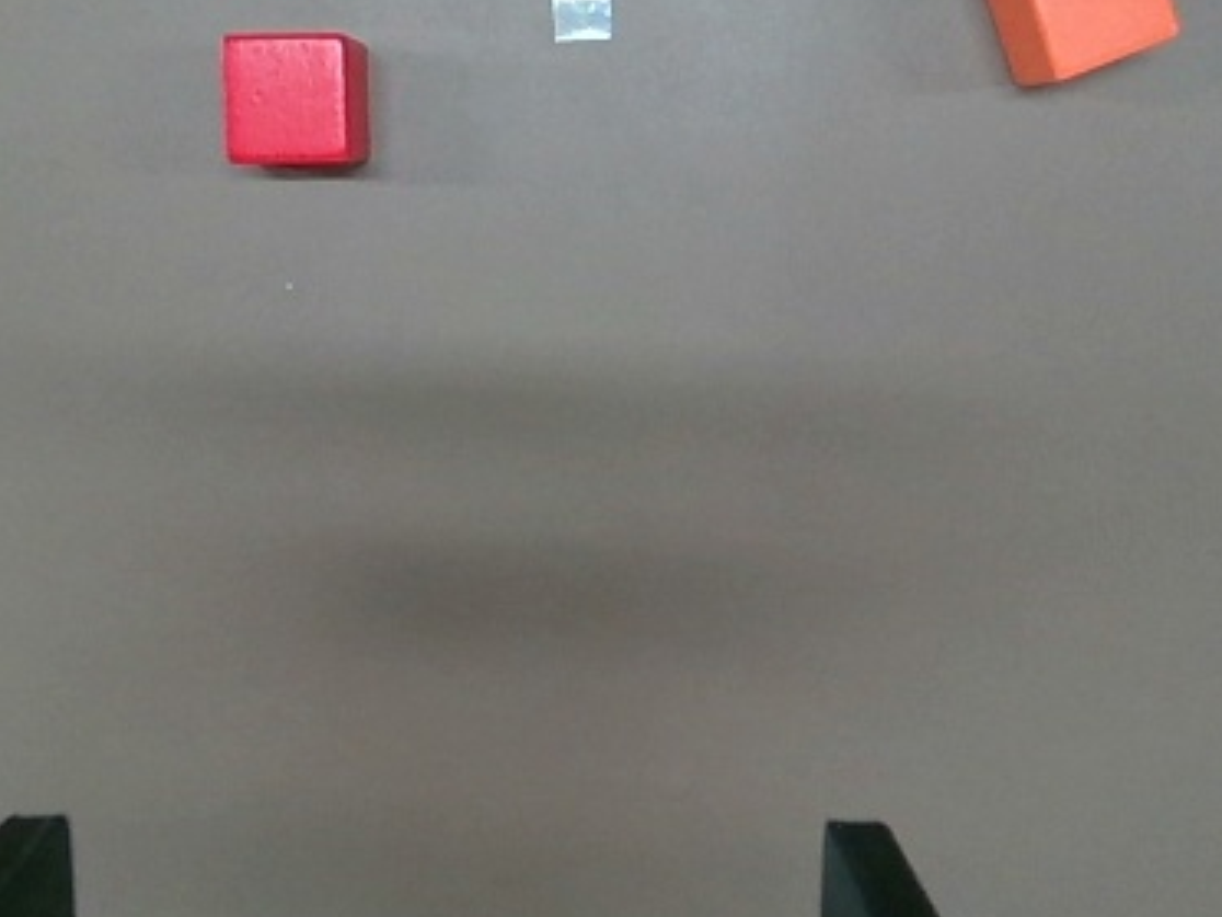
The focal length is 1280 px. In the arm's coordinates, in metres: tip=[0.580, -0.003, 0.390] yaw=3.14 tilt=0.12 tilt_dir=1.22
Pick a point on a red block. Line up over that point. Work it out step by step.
Red block: pixel (294, 83)
Where the gripper would land: (545, 330)
Error right in the image ~ -0.095 m
Error up in the image ~ 0.105 m
Image right, in the arm's axes = (cos(yaw), sin(yaw)) = (cos(3.14), sin(3.14)) = (-1.000, 0.002)
Image up, in the arm's axes = (-sin(yaw), cos(yaw)) = (-0.002, -1.000)
Move = error right * image right + error up * image up = -0.095 * (-1.000, 0.002) + 0.105 * (-0.002, -1.000) = (0.095, -0.105) m
Target = tip + move = (0.580, -0.003) + (0.095, -0.105) = (0.675, -0.108) m
Length of the move = sqrt(0.095**2 + (-0.105)**2) = 0.142 m
Lined up to begin with (within 0.02 m)? 0.142 >= 0.02, so no
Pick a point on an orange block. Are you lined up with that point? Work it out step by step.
Orange block: pixel (1082, 1)
Where the gripper would land: (545, 330)
Error right in the image ~ 0.206 m
Error up in the image ~ 0.129 m
Image right, in the arm's axes = (cos(yaw), sin(yaw)) = (cos(3.14), sin(3.14)) = (-1.000, 0.002)
Image up, in the arm's axes = (-sin(yaw), cos(yaw)) = (-0.002, -1.000)
Move = error right * image right + error up * image up = 0.206 * (-1.000, 0.002) + 0.129 * (-0.002, -1.000) = (-0.206, -0.129) m
Target = tip + move = (0.580, -0.003) + (-0.206, -0.129) = (0.374, -0.132) m
Length of the move = sqrt((-0.206)**2 + (-0.129)**2) = 0.243 m
Lined up (within 0.02 m)? 0.243 >= 0.02, so no
